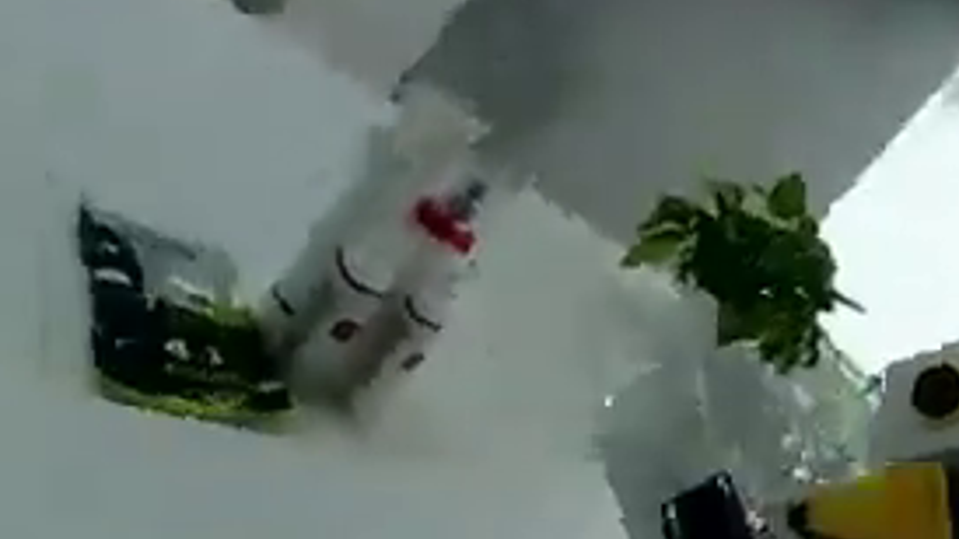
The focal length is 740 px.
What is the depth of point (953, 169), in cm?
228.5
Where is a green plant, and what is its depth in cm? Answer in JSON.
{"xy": [747, 246], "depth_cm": 112.3}
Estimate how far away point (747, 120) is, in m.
2.77
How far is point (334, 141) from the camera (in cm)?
85.3
